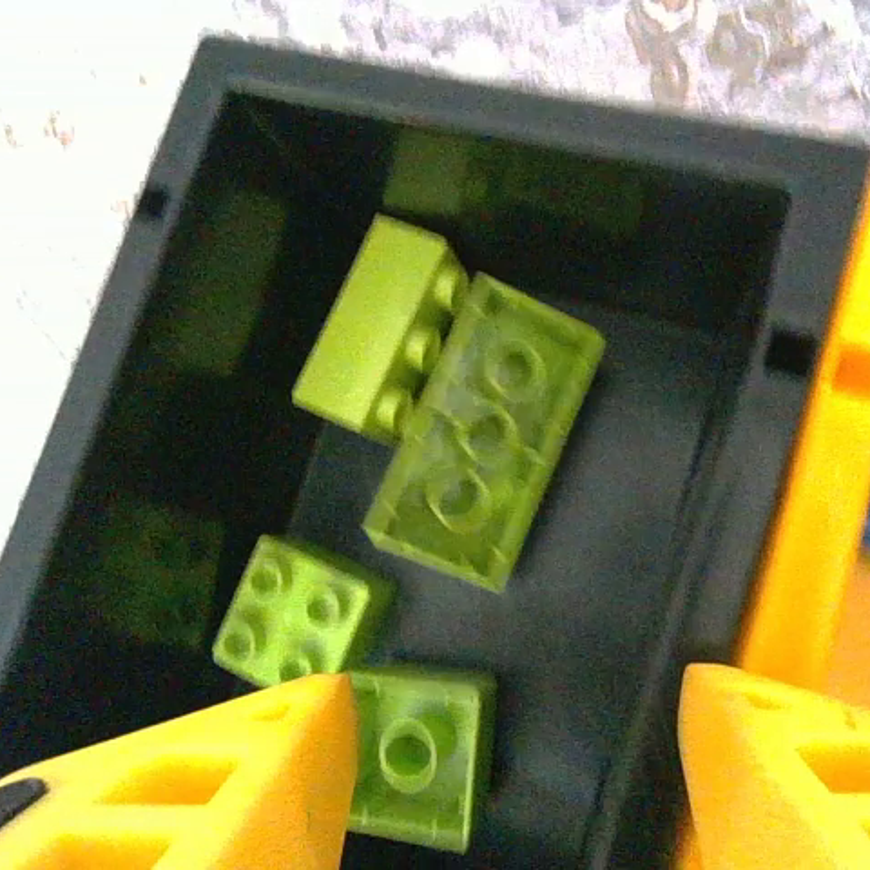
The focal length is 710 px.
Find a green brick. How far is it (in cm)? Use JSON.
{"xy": [455, 506], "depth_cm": 16.1}
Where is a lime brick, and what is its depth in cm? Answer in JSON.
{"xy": [305, 611], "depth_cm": 16.5}
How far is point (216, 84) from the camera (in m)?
0.13
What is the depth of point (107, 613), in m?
0.14
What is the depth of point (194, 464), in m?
0.15
